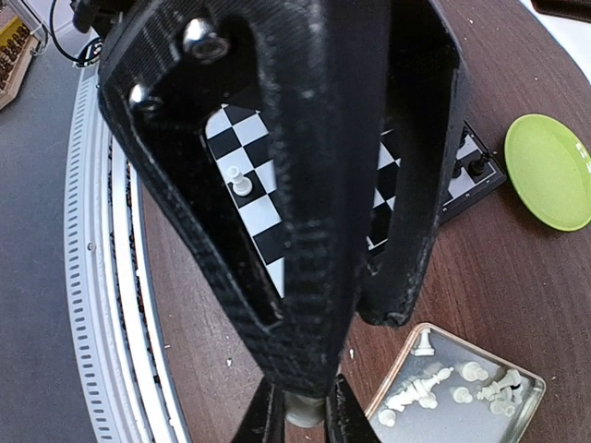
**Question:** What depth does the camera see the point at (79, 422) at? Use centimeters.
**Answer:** 25.9

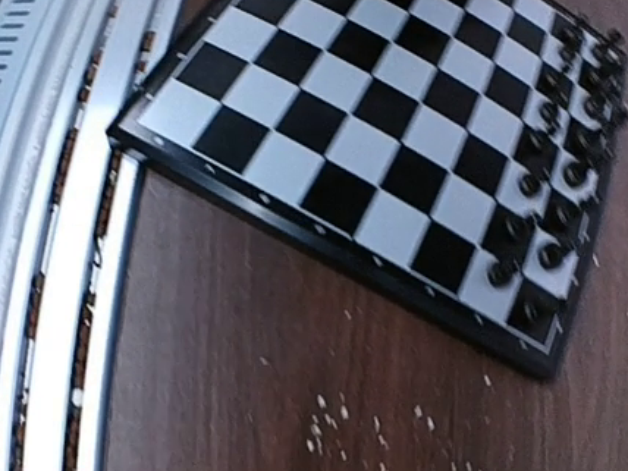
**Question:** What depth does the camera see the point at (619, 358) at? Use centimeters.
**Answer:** 28.0

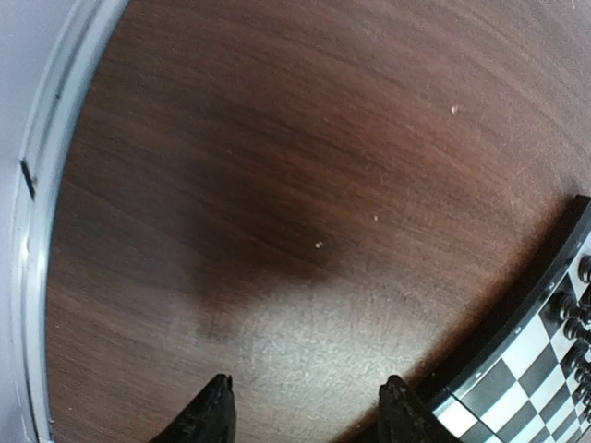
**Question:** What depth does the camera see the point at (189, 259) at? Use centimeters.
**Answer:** 11.6

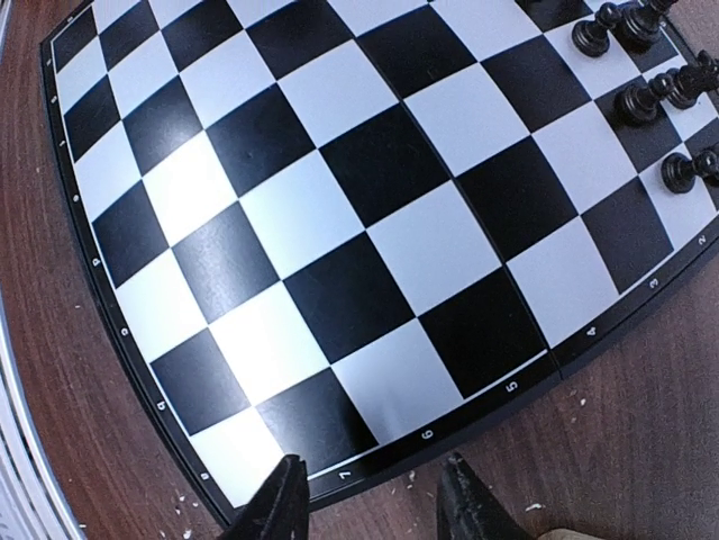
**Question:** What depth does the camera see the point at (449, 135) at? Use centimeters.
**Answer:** 11.7

